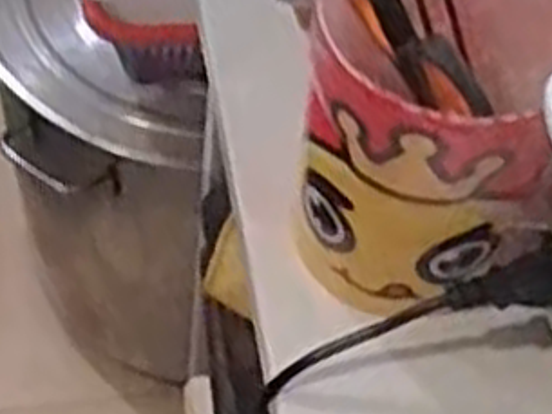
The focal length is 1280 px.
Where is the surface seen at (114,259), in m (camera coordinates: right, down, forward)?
(-0.171, 0.056, 1.356)

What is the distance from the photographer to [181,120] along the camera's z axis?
1.120m

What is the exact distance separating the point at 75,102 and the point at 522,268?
0.683m

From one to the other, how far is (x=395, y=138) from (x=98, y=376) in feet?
3.519

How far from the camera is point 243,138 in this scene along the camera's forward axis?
67.9 centimetres

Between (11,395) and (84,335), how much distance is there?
0.151 metres

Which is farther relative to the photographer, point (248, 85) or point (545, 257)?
point (248, 85)

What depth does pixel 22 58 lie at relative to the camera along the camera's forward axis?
119.8 cm

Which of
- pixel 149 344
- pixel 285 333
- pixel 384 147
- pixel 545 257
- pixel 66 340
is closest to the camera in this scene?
pixel 384 147

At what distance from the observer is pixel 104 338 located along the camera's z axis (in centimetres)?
141.4

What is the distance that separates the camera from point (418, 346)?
62.2 cm

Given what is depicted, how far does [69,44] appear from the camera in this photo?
1.189 metres

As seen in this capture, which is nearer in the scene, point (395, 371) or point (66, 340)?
point (395, 371)

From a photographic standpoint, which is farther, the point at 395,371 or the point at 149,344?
the point at 149,344

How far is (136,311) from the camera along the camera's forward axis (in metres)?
1.352

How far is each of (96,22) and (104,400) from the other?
605 mm

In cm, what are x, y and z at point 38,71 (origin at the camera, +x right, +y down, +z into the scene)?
(-22.4, -12.8, 119.5)

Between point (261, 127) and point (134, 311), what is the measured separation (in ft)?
2.342

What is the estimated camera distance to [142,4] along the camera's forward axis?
1.028 meters

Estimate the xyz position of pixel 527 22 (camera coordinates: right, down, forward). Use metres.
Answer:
(0.107, -0.078, 0.543)

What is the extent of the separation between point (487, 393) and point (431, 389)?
0.088 feet

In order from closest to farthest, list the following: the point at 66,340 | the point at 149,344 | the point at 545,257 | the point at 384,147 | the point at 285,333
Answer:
the point at 384,147 → the point at 545,257 → the point at 285,333 → the point at 149,344 → the point at 66,340

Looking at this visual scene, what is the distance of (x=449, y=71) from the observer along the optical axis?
48.7cm
